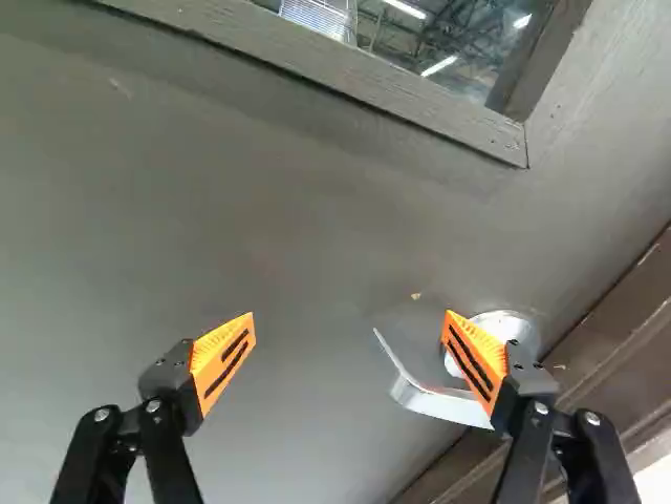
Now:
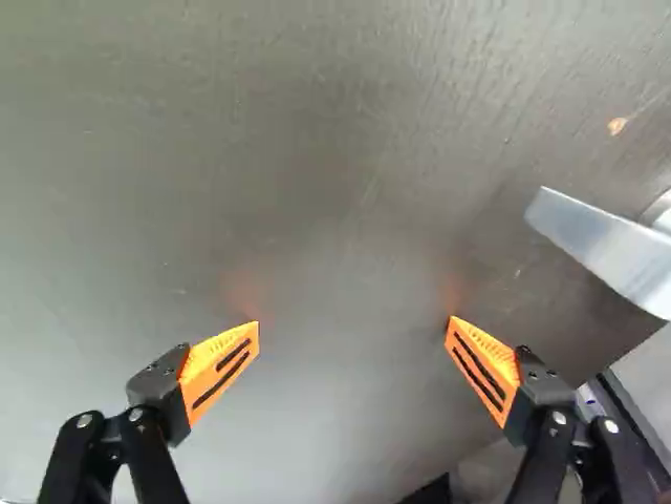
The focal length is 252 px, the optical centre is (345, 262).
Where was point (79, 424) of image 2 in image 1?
on the gripper
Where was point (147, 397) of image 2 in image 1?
on the gripper
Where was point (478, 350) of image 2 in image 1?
moved
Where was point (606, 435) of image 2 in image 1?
on the gripper
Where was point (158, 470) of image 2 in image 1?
on the gripper
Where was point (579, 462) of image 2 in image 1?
on the gripper
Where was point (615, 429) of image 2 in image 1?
on the gripper
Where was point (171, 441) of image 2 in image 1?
on the gripper
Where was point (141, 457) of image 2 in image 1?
on the gripper
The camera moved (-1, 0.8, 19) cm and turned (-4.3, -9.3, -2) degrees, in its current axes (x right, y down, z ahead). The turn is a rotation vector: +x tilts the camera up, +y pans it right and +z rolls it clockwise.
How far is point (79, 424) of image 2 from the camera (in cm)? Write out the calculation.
Match in image 1: it moves with the camera, so can't triangulate
Depth ≈ 9.2 cm
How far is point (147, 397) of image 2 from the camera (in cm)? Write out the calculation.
Match in image 1: it moves with the camera, so can't triangulate
Depth ≈ 9.8 cm
